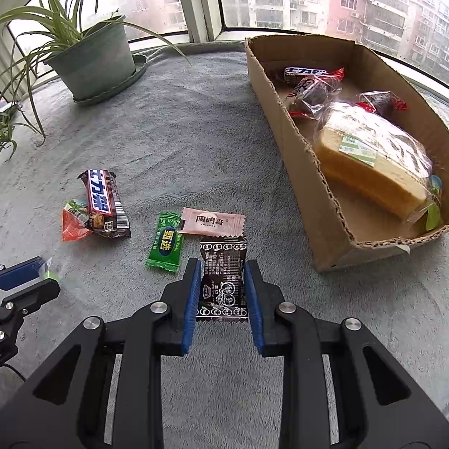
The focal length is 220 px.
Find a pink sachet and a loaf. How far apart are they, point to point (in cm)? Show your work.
Pink sachet: at (197, 221), depth ≈ 16.5 cm
Loaf: at (360, 150), depth ≈ 13.4 cm
Offset across the image ≈ 13.1 cm
Depth offset = 16.5 - 13.4 = 3.1 cm
Total distance = √(offset across the image² + depth offset²) = √(13.1² + 3.1²) = 13.5 cm
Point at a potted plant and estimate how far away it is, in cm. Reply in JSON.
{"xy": [93, 61], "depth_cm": 22.6}
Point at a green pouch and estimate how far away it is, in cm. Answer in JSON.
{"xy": [165, 251], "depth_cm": 15.8}
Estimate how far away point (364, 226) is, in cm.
14.4
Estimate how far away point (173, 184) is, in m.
0.189
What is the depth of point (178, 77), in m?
0.279
